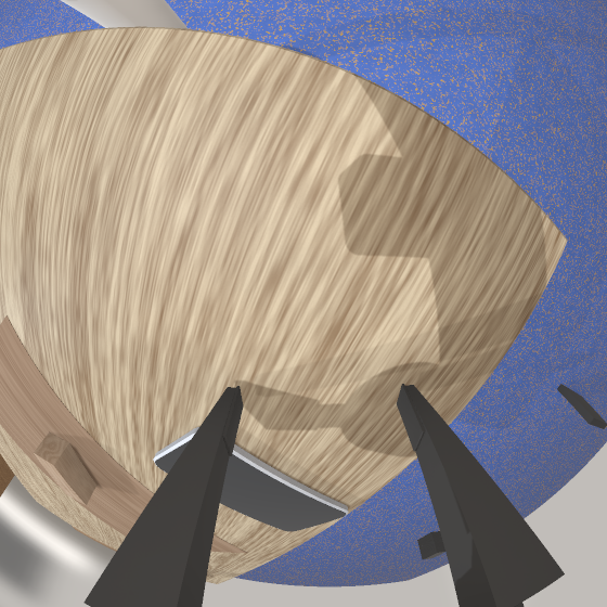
What's the distance to the phone at x=262, y=490 from the camera position? Answer in a sentence.
The camera depth at the phone at x=262, y=490 is 16.8cm.
what is distance between the phone at x=262, y=490 and the block at x=65, y=467
Answer in a sentence.
Going straight from the phone at x=262, y=490 to the block at x=65, y=467 covers 20.8cm.
How far is it from the point at x=78, y=288 over to the point at x=507, y=444? Answer in a sentence.
The point at x=507, y=444 lies at a distance from the point at x=78, y=288 of about 193.0cm.
Please report the distance between the lens and the point at x=248, y=131. Answer in a sentence.
The camera sees the point at x=248, y=131 at a depth of 9.1cm.
depth check: the point at x=376, y=511 beyond the block at x=65, y=467? Answer yes or no.
yes
Distance of the point at x=78, y=288 from the lens? Answer in a sentence.
Looking through the camera, the point at x=78, y=288 is about 11.6cm away.
What is the direct line distance between the point at x=598, y=398 and the point at x=248, y=131? Answer in a sentence.
The real-world distance between the point at x=598, y=398 and the point at x=248, y=131 is approximately 265.0cm.
For the log: distance between the point at x=488, y=243 and the point at x=110, y=229? Answer in a sentence.
The distance separating the point at x=488, y=243 and the point at x=110, y=229 is roughly 18.0cm.
